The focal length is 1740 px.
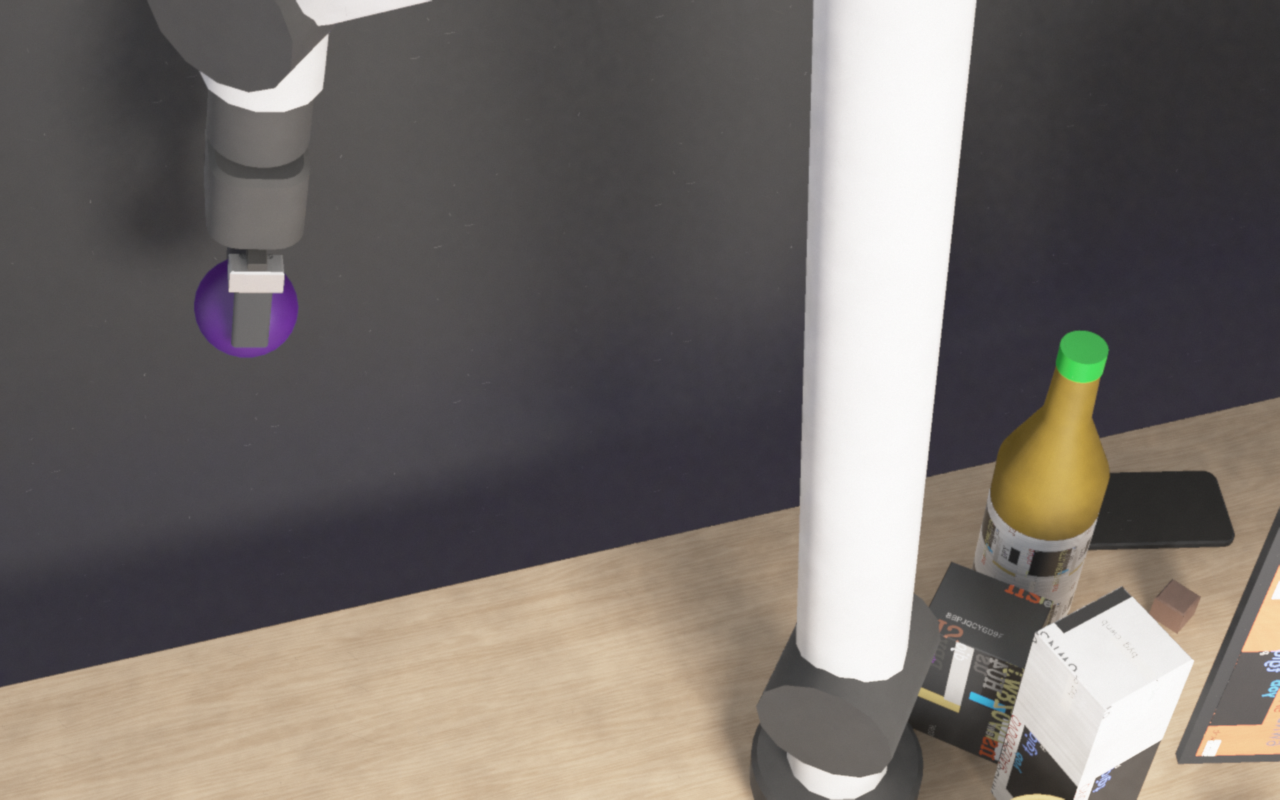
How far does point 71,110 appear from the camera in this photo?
45.09 inches

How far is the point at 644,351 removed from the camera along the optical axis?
57.74 inches

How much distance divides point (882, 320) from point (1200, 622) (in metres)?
0.599

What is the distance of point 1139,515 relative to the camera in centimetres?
138.5

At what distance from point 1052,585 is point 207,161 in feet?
2.113

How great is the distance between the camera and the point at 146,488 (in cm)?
142.0

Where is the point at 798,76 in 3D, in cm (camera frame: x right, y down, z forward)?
(11.8, -24.2, 129.6)

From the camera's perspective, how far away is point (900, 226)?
811 millimetres

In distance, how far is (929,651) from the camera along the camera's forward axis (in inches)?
44.50

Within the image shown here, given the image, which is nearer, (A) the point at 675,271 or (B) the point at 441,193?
(B) the point at 441,193

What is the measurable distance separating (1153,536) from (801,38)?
481 millimetres

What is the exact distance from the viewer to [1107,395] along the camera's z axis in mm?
1695

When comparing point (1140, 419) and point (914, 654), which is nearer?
point (914, 654)

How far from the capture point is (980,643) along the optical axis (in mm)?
1165

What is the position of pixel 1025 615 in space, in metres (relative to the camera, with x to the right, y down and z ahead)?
(0.262, 0.147, 1.180)

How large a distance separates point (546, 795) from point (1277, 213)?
85.3cm

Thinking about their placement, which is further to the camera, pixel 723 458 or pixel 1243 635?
pixel 723 458
